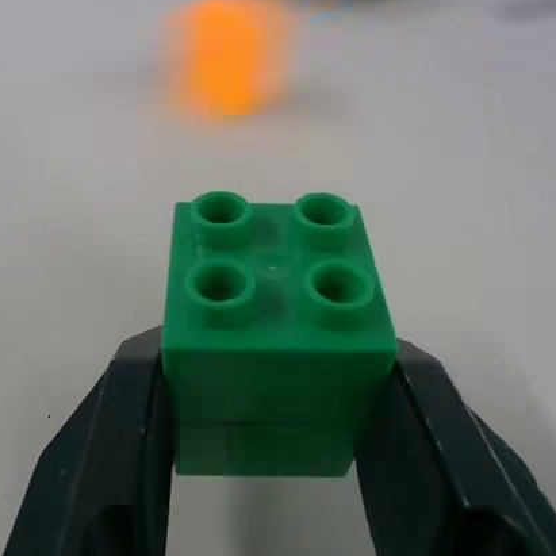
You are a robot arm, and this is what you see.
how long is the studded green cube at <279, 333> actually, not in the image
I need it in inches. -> 1.8
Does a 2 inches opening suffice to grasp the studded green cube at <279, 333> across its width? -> Yes.
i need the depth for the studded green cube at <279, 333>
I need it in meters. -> 0.074
